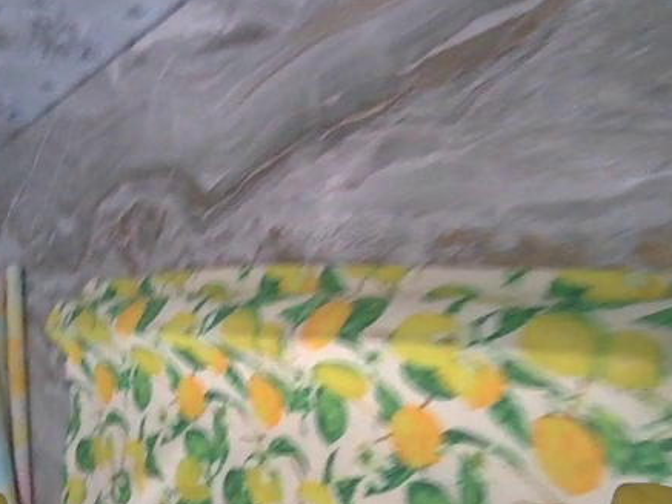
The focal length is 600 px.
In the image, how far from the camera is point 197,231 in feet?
1.07

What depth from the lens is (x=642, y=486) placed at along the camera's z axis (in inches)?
3.44

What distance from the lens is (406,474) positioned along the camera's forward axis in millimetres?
211

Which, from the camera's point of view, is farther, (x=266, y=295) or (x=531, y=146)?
(x=266, y=295)

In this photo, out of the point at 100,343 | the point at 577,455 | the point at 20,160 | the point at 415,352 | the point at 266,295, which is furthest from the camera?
the point at 20,160

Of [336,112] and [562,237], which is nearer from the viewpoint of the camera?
[562,237]

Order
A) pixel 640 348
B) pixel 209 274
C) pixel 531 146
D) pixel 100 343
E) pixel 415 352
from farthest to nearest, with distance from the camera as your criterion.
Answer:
pixel 100 343
pixel 209 274
pixel 531 146
pixel 415 352
pixel 640 348

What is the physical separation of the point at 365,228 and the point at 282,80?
9.6 cm

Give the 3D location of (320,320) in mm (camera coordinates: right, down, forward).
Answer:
(-6, 26, 226)

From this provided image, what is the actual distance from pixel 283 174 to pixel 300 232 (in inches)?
1.27

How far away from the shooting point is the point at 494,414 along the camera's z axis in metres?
0.19

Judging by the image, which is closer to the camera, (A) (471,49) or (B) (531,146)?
(B) (531,146)

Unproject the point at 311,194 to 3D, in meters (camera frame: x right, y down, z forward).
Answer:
(-0.012, -0.026, 0.277)

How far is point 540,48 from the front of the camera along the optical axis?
0.718 ft

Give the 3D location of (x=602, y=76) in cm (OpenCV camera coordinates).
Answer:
(8.7, -5.7, 20.4)

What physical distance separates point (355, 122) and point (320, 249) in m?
0.06

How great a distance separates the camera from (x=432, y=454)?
0.673ft

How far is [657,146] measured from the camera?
0.19 metres

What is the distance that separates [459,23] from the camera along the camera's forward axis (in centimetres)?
24.2

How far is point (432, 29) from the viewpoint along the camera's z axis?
24.9 cm

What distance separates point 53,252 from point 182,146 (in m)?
0.16

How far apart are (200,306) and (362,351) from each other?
0.10 meters

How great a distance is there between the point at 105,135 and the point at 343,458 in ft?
0.94
